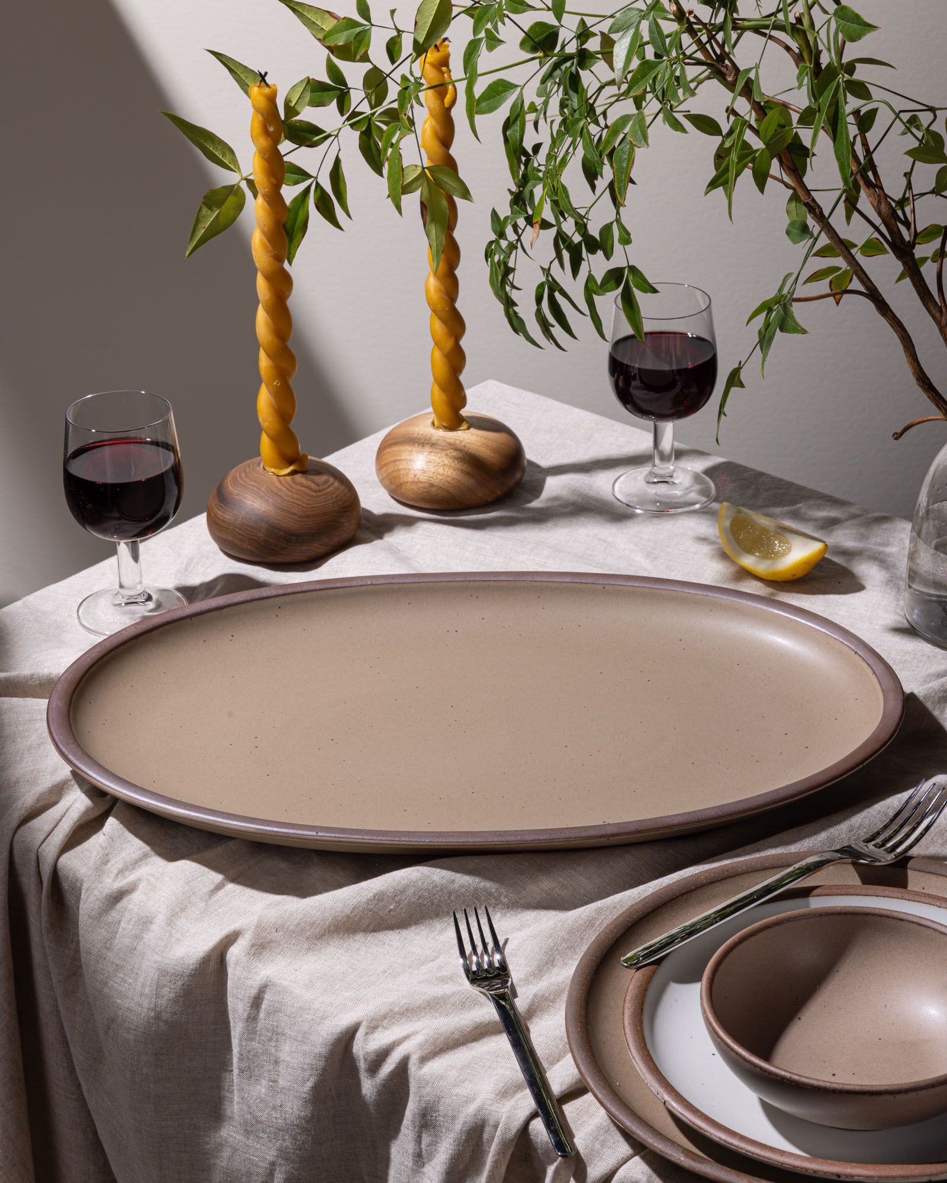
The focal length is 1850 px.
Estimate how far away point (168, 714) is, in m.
1.009
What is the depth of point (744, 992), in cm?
78.8
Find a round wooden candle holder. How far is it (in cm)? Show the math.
Pixel: (283, 512)
Edge pixels: (207, 517), (360, 508)
Size in the image = sqrt((360 - 207)^2 + (517 - 508)^2) = 153 px
True size: about 9.6 cm
Depth = focal length * true size / size in the image = 1850 * 9.6 / 153 = 116.1 cm
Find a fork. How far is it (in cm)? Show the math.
Pixel: (512, 1024)
Edge pixels: (465, 908), (567, 1157)
Size in the image = sqrt((567 - 465)^2 + (1157 - 908)^2) = 269 px
True size: about 11.9 cm
Depth = focal length * true size / size in the image = 1850 * 11.9 / 269 = 81.8 cm
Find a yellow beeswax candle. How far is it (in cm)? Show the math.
Pixel: (271, 285)
Edge pixels: (264, 76), (282, 473)
Size in the image = sqrt((282 - 264)^2 + (473 - 76)^2) = 397 px
True size: about 24.7 cm
Depth = focal length * true size / size in the image = 1850 * 24.7 / 397 = 115.1 cm
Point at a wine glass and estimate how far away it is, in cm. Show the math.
Pixel: (122, 494)
Edge pixels: (119, 390), (124, 624)
Size in the image = sqrt((124 - 119)^2 + (624 - 390)^2) = 234 px
True size: about 13.6 cm
Depth = focal length * true size / size in the image = 1850 * 13.6 / 234 = 107.5 cm
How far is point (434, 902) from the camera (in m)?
0.892
